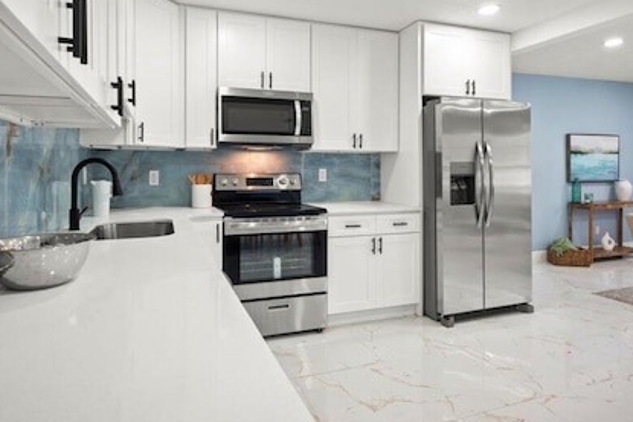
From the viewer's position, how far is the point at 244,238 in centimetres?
294

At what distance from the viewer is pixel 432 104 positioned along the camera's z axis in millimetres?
3273

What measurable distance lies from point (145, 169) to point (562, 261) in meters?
4.75

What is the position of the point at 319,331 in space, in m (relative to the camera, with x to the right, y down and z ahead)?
(0.02, 0.87, 3.25)

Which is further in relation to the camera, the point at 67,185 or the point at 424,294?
the point at 424,294

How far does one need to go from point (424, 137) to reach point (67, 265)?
2.82 meters

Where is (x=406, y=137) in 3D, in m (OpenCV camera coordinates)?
(0.74, -0.62, 3.56)

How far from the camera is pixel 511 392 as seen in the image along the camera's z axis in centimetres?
240

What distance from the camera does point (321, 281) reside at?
125 inches

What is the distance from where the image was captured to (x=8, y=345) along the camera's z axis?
0.77m

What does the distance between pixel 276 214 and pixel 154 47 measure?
1410mm

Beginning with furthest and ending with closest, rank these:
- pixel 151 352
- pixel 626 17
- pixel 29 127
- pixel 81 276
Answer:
1. pixel 626 17
2. pixel 29 127
3. pixel 81 276
4. pixel 151 352

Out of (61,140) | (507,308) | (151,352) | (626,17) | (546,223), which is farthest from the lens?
(546,223)

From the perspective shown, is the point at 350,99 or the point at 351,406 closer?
the point at 351,406

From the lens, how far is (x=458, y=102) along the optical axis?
3.23m

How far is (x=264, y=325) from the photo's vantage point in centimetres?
307

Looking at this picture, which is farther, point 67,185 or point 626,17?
point 626,17

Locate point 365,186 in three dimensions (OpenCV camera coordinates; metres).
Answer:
(0.44, -0.24, 3.98)

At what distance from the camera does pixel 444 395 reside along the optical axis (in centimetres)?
236

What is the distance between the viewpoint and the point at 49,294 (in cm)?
106

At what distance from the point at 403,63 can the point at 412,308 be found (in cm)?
203

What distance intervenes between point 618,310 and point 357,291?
7.26 ft

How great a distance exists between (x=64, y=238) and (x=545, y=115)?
559 cm
